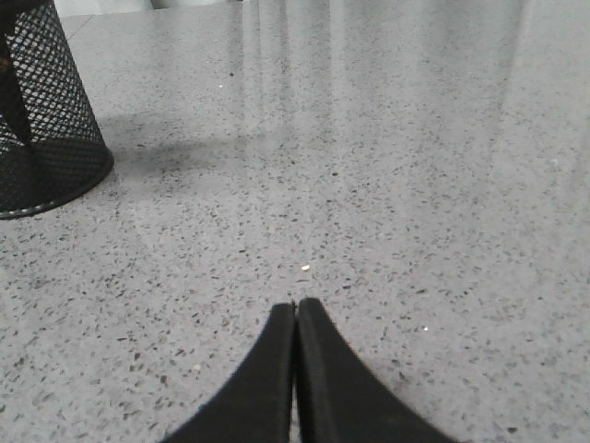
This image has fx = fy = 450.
The distance from the camera to pixel [476, 321] comes out to 16.2 cm.
The camera sees pixel [374, 257] at a depth of 19.2 cm.
Checking pixel [13, 113] against pixel [341, 383], the one with less depth is pixel [341, 383].
In this image, the depth of pixel [92, 227] is roughly 22.3 cm.
Seen from the camera, pixel [103, 239] lies at a depth of 21.5 cm.
The distance between the lens and pixel [438, 137] is 27.0 cm.
